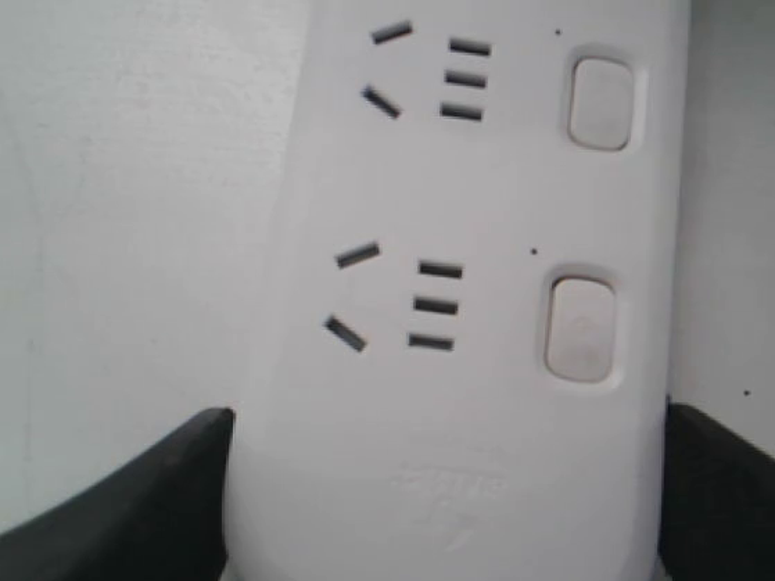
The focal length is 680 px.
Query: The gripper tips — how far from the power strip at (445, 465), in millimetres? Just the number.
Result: 17
